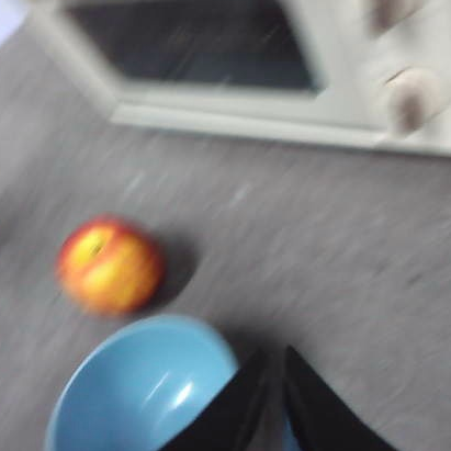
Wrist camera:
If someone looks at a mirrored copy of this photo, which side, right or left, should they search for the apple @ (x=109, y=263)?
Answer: right
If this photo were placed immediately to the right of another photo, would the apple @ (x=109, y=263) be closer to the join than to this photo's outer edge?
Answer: yes
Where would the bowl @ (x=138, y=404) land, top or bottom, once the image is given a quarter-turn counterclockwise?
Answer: bottom
